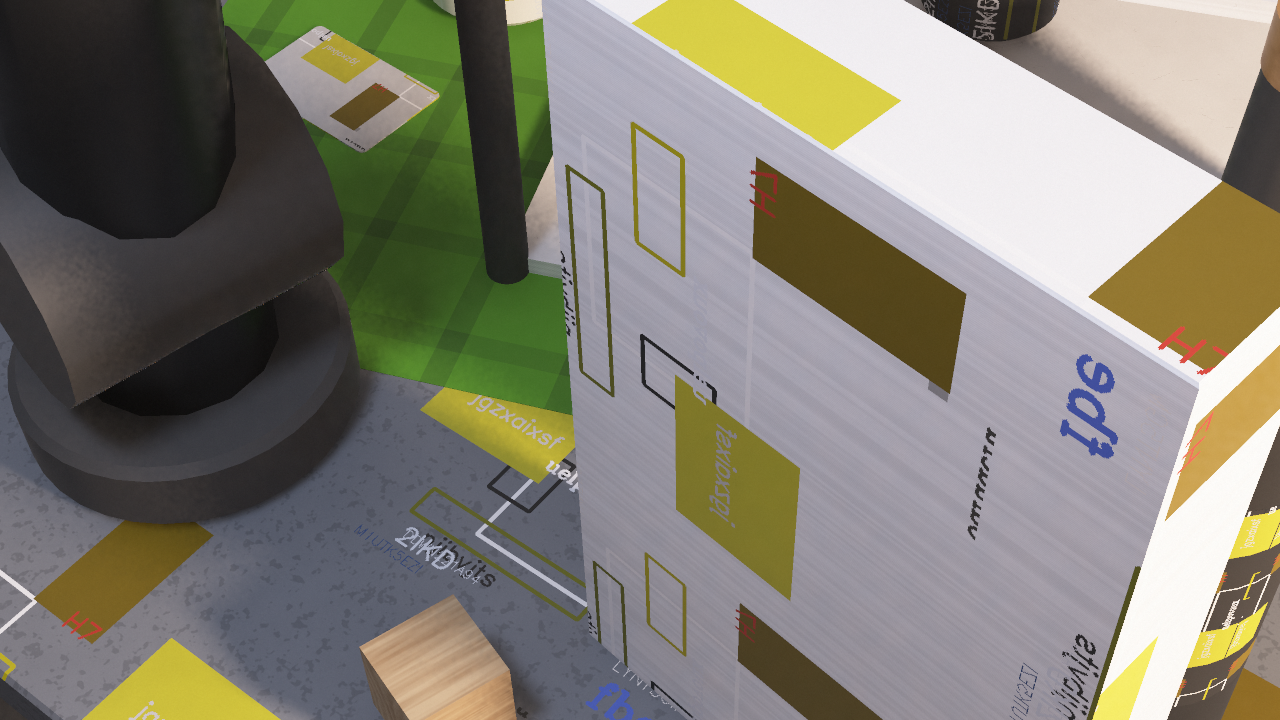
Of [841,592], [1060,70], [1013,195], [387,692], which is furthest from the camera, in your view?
[1060,70]

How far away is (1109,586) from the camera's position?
16.68 inches

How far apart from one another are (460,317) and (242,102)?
0.552 ft

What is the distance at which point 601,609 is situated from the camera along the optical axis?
66.4 centimetres

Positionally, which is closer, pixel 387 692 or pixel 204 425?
pixel 387 692

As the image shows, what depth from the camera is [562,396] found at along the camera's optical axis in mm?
764

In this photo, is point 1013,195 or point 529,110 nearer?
point 1013,195

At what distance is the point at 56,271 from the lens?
24.59 inches

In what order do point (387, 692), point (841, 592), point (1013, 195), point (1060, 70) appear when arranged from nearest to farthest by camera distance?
point (1013, 195), point (841, 592), point (387, 692), point (1060, 70)

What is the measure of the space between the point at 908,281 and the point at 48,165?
32.0cm

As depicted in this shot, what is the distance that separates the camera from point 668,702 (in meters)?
0.666

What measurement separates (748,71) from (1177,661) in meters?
0.204

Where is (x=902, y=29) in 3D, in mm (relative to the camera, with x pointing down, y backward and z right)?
(-79, -438, 63)

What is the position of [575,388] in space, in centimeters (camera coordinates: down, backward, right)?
(0.9, -57.7, -2.0)

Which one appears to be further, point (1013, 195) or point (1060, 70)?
point (1060, 70)

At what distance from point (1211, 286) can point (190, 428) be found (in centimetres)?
44.3

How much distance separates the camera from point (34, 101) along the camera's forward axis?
0.576 meters

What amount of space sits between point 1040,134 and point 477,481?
1.218 ft

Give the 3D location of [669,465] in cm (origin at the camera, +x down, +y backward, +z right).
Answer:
(3.2, -55.8, 0.9)

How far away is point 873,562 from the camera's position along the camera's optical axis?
1.636 feet

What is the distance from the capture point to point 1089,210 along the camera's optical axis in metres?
0.397

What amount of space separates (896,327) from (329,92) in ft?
1.717

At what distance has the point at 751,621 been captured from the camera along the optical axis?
1.890ft
